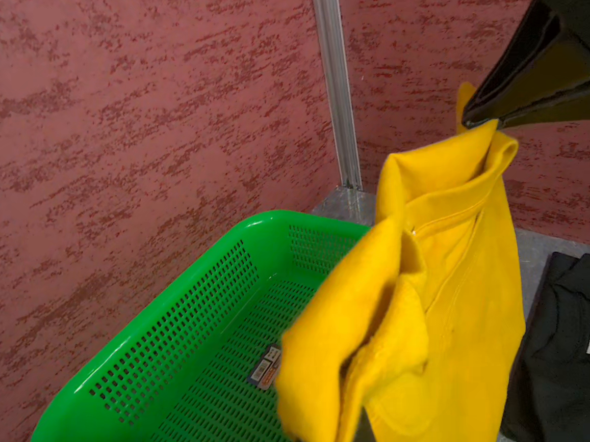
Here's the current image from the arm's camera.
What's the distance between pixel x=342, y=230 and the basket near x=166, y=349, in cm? 27 cm
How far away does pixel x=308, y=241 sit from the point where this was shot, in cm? 52 cm
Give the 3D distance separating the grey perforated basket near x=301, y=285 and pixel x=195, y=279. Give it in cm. No grey perforated basket in view, so I can't say.
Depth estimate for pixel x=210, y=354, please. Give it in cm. 48 cm
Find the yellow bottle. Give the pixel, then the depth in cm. There isn't a yellow bottle in this view.
